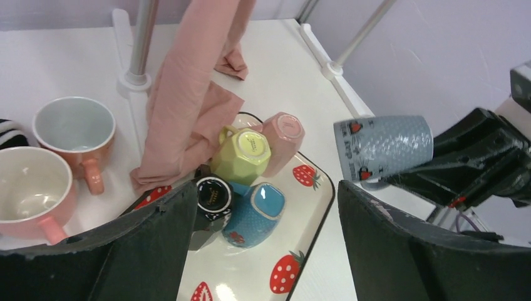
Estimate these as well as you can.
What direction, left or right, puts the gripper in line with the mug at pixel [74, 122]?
left

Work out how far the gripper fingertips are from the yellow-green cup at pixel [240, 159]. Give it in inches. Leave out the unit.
9.1

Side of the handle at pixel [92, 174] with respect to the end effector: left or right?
left

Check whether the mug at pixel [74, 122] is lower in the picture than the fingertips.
no

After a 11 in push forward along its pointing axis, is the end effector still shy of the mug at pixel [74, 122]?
no

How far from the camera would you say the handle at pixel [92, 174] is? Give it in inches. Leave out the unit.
12.4

